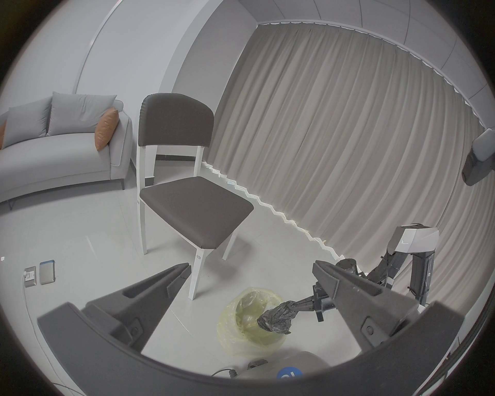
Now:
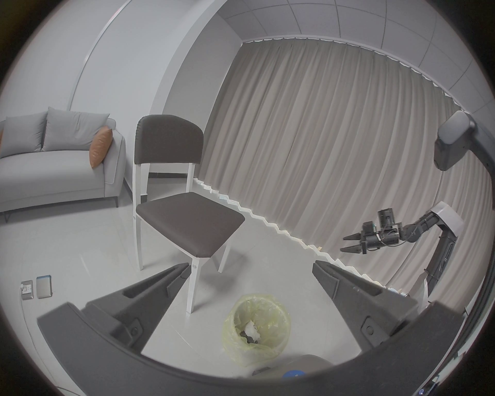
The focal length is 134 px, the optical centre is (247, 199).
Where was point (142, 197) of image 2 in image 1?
[148, 180]
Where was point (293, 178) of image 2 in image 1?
[304, 168]
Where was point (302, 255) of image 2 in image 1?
[307, 247]
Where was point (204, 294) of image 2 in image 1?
[207, 281]
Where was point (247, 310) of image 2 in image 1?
[247, 304]
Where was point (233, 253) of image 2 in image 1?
[238, 241]
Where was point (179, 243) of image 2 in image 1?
[183, 232]
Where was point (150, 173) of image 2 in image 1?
[158, 155]
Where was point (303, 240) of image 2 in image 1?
[309, 232]
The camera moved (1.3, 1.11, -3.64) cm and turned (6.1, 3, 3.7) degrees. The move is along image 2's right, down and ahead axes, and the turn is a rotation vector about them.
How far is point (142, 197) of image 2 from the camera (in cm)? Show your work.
Same point in image 1: (148, 180)
Lens distortion: too large to triangulate
Depth by eye ~ 111.0 cm
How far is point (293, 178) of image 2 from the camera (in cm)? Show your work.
Same point in image 1: (304, 168)
Lens distortion: small
With the camera's turn undone = (304, 168) rotated by (-6.1, -3, -3.7) degrees = (293, 180)
Disparity in y = 180 - 178 = 2 px, too small to triangulate
Depth by eye ~ 157.0 cm
